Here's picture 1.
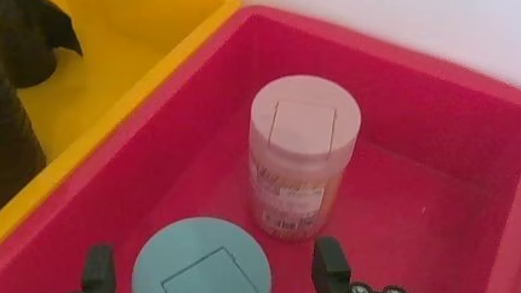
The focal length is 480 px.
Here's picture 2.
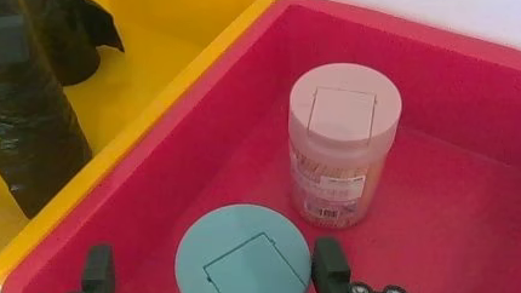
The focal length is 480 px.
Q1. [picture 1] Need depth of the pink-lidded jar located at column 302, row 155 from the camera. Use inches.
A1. 8.1

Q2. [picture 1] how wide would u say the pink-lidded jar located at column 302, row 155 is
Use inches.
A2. 1.8

